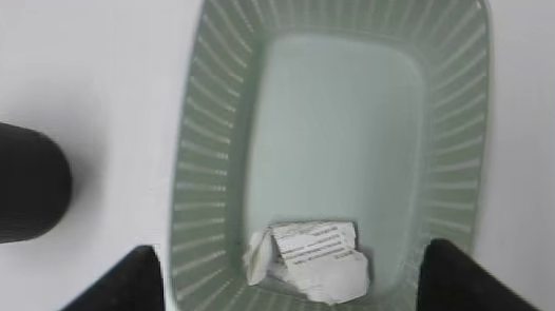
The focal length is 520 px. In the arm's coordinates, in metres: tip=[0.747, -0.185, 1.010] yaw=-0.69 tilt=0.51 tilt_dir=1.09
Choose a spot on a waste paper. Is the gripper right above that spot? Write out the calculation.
Waste paper: at (310, 260)
Where the gripper would land: (324, 238)
Error right in the image: about -0.009 m
Error up in the image: about -0.014 m
Image right, in the arm's axes = (cos(yaw), sin(yaw)) = (cos(-0.69), sin(-0.69)) = (0.771, -0.637)
Image up, in the arm's axes = (-sin(yaw), cos(yaw)) = (0.637, 0.771)
Move = error right * image right + error up * image up = -0.009 * (0.771, -0.637) + (-0.014) * (0.637, 0.771) = (-0.016, -0.005) m
Target = tip + move = (0.747, -0.185) + (-0.016, -0.005) = (0.731, -0.190) m
Distance to move = sqrt((-0.016)^2 + (-0.005)^2) = 0.017 m
Lined up (within 0.02 m)? 0.017 < 0.02, so yes
